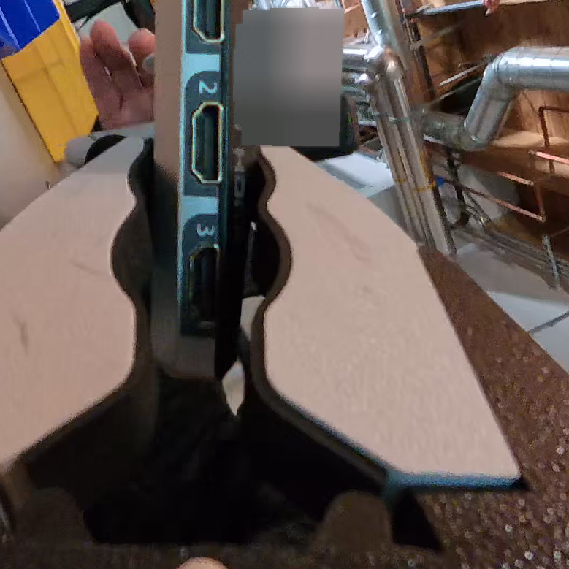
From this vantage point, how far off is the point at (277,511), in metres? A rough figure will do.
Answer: approximately 0.41 m
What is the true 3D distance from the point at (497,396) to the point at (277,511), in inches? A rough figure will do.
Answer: approximately 14 in
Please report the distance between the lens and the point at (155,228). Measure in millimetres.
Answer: approximately 115 mm
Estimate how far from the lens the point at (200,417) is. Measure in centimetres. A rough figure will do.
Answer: approximately 45 cm
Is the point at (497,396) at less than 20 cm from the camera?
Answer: yes
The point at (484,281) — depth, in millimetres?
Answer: approximately 4380 mm
